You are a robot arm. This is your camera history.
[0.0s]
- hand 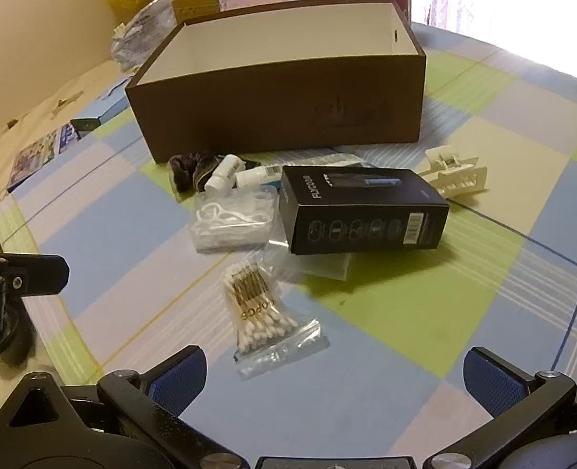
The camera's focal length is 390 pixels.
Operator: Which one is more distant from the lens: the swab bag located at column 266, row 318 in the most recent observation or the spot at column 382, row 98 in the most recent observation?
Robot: spot at column 382, row 98 in the most recent observation
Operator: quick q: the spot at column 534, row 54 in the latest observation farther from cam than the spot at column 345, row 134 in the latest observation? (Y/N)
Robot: Y
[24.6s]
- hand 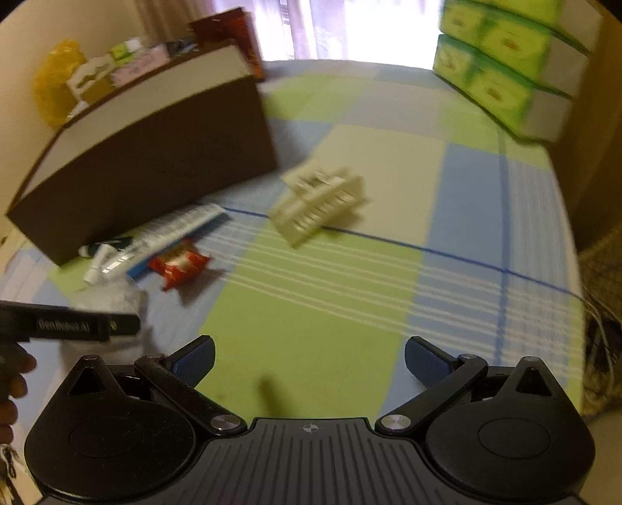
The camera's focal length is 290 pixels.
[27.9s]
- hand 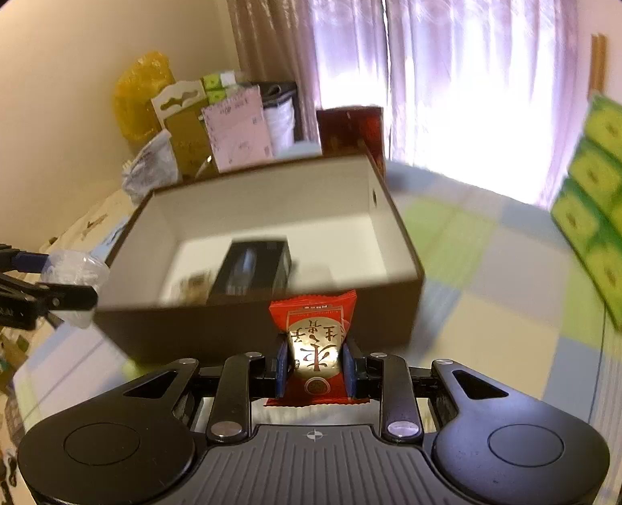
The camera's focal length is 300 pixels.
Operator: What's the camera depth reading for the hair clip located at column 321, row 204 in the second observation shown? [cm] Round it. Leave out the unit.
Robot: 23
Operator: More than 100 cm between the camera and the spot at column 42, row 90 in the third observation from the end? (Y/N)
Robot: Y
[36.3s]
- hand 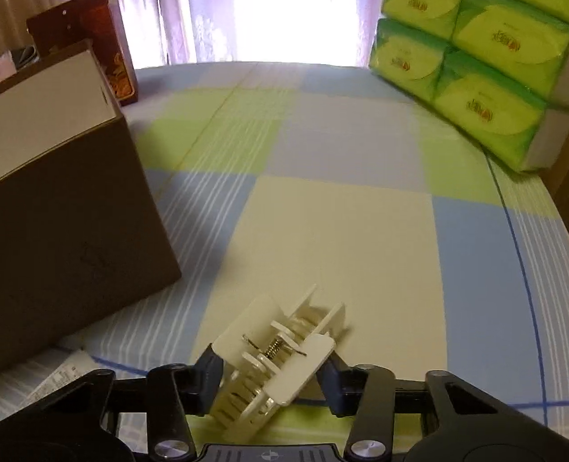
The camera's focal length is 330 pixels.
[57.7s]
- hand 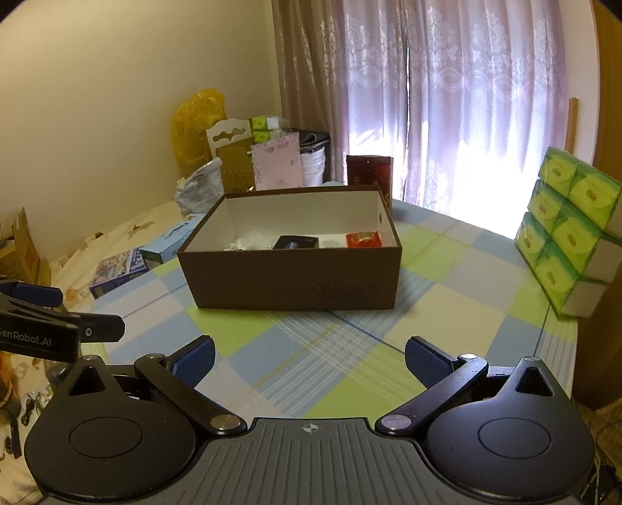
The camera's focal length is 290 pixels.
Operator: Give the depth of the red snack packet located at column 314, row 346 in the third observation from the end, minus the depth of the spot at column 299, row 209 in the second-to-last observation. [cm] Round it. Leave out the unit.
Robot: -13
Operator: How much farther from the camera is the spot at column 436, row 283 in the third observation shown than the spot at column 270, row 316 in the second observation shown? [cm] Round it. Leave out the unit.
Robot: 14
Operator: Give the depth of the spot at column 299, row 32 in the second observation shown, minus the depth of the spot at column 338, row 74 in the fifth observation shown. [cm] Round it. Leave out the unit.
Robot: -41
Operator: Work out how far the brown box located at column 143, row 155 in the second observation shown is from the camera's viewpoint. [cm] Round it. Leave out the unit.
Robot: 23
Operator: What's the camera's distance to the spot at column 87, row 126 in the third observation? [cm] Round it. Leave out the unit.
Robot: 115
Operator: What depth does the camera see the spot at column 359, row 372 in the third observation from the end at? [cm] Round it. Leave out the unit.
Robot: 10
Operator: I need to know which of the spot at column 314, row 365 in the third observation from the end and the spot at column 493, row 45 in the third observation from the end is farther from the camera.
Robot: spot at column 493, row 45 in the third observation from the end
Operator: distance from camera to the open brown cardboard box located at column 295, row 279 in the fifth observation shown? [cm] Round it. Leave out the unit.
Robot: 43
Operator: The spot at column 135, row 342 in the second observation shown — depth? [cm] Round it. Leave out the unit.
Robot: 21
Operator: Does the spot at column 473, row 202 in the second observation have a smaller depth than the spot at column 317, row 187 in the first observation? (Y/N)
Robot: Y
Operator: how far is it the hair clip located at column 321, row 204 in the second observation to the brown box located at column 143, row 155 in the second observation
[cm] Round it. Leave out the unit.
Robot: 18
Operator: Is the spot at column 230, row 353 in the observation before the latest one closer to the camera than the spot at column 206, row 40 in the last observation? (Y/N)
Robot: Y
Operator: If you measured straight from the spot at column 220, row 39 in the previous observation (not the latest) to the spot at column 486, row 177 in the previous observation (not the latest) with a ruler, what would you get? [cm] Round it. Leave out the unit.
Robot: 123
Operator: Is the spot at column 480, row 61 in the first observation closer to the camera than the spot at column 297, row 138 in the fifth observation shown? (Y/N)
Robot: Y
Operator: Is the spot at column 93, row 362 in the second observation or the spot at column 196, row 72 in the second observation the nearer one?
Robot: spot at column 93, row 362 in the second observation
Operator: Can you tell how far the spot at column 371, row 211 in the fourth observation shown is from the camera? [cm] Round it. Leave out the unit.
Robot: 24
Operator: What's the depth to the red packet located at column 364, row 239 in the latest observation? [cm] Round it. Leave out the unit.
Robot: 58
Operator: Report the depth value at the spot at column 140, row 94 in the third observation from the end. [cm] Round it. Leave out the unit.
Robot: 116
